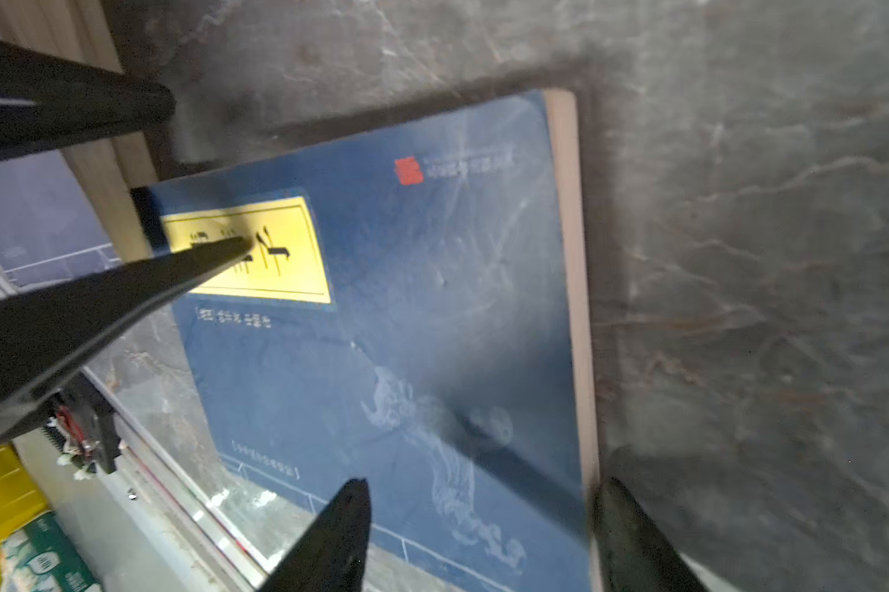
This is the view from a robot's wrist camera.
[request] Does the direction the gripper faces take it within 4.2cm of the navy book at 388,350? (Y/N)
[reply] Y
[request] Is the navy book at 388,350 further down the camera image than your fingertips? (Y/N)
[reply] N.
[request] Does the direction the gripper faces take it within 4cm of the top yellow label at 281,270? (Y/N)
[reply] N
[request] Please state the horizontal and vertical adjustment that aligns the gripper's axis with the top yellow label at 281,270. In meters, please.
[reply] Move 0.064m to the left and 0.029m up.
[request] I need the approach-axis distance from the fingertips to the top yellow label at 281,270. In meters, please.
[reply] Approx. 0.059m.
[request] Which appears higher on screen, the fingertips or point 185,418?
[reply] Point 185,418 is higher in the shot.
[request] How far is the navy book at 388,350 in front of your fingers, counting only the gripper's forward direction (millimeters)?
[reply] The navy book at 388,350 is 34mm ahead.
